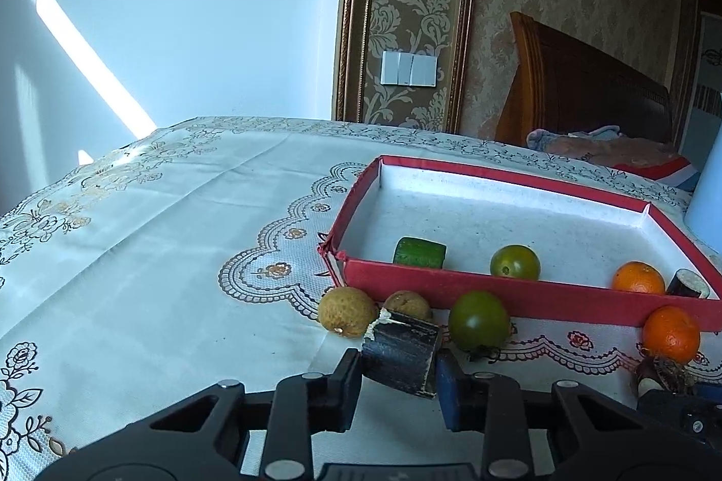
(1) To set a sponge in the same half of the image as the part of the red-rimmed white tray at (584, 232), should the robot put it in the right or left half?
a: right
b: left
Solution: a
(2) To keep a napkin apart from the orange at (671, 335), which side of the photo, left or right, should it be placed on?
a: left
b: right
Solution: a
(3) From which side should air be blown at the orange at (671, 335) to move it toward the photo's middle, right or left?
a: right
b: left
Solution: a
